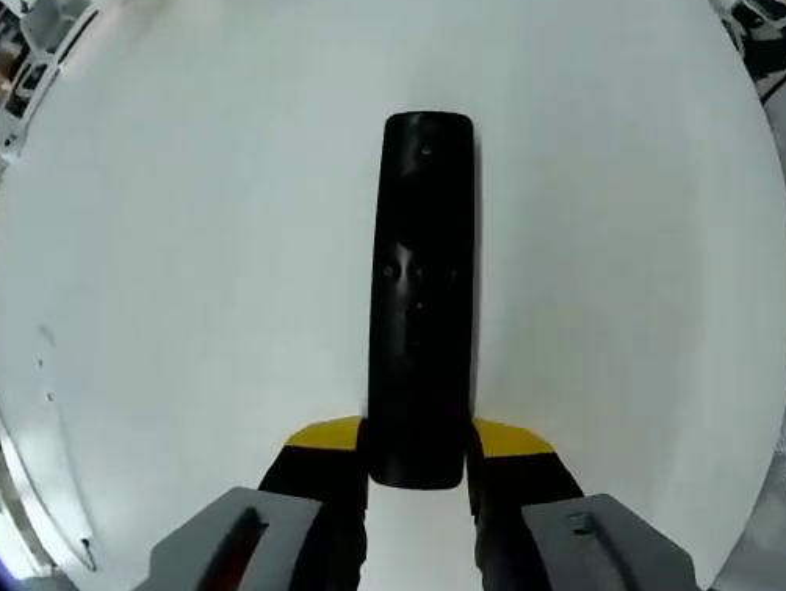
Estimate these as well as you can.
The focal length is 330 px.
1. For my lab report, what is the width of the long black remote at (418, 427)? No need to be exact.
about 4 cm
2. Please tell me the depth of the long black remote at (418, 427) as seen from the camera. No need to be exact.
about 11 cm
